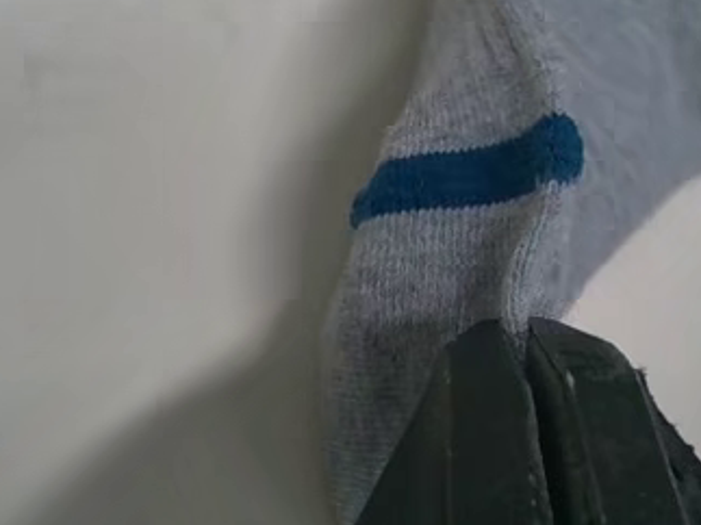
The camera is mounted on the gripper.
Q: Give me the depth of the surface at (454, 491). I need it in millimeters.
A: ~64mm
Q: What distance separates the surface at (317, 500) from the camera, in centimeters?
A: ~12.2cm
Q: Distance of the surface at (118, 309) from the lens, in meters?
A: ~0.116m
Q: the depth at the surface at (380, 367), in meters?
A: ~0.116m
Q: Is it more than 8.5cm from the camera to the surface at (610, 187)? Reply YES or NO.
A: YES
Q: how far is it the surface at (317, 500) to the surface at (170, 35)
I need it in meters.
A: ~0.075m
